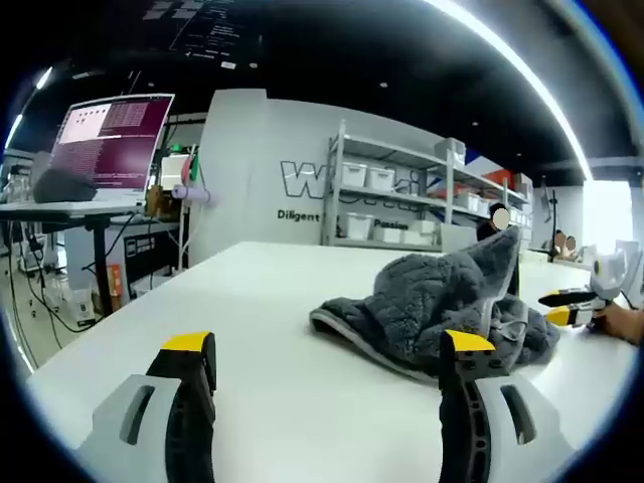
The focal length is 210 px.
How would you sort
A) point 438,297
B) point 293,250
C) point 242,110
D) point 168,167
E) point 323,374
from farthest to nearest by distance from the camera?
point 168,167, point 242,110, point 293,250, point 438,297, point 323,374

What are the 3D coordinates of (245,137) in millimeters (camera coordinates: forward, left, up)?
(2310, 1006, 1290)

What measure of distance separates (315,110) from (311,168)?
2.916ft

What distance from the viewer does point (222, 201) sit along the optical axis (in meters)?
2.320

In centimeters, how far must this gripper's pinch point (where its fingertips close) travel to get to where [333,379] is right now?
5.6

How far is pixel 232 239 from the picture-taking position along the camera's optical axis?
2413 millimetres

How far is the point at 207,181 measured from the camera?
2.220 m

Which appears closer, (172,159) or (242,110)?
(242,110)

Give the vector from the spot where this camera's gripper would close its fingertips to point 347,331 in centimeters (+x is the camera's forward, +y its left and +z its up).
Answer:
(6.3, -2.3, -3.5)

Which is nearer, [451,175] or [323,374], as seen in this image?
[323,374]

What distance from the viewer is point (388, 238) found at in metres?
2.353

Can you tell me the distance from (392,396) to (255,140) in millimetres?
2787

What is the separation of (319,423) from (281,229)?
261.3 centimetres

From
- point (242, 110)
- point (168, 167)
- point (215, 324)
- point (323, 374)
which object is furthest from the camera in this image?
point (168, 167)

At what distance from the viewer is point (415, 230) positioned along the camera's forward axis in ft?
8.325

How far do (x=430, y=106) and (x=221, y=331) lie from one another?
10.639ft

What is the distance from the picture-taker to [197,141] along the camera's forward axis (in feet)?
8.944

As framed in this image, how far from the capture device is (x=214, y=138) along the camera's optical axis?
7.152ft

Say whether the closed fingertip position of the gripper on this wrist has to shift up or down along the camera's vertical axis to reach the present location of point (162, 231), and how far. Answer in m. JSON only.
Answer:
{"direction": "up", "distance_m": 0.145}

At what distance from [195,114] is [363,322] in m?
3.966

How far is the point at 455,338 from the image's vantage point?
8.3 centimetres

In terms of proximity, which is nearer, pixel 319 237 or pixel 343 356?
pixel 343 356

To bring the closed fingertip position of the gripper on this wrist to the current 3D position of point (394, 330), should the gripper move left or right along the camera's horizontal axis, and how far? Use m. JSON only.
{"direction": "right", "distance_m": 0.060}

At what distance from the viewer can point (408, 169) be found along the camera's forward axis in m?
2.889

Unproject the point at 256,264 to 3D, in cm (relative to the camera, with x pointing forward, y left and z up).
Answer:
(50.8, 17.2, -5.8)

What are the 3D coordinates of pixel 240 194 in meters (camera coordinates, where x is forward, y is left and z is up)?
(2.378, 1.013, 0.551)

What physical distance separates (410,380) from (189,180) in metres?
2.362
